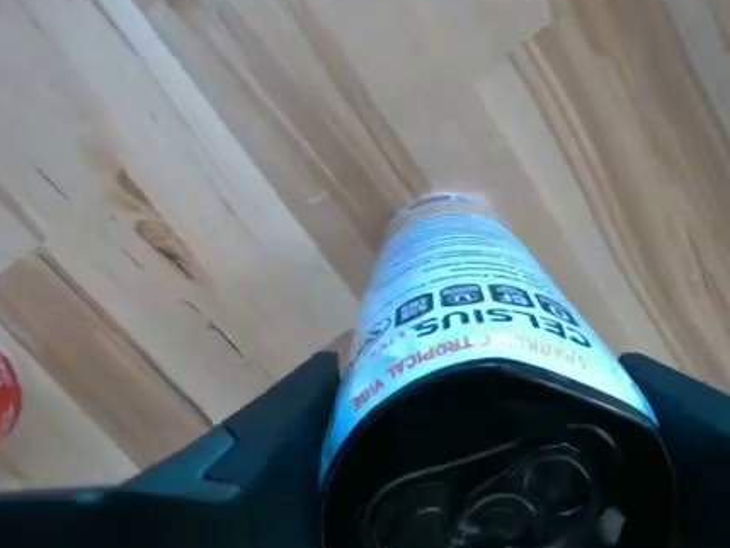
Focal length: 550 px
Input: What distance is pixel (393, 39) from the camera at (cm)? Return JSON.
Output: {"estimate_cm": 21.1}
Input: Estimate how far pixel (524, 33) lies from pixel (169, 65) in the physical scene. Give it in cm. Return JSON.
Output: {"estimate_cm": 13.6}
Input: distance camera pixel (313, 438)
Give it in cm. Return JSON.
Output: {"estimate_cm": 8.5}
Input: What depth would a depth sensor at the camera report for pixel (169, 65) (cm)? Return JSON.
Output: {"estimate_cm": 22.3}
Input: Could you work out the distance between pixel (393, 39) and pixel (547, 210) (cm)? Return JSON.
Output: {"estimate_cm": 9.0}
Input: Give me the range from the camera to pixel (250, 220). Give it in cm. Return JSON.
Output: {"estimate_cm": 23.6}
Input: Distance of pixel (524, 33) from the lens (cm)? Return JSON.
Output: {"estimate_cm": 20.5}
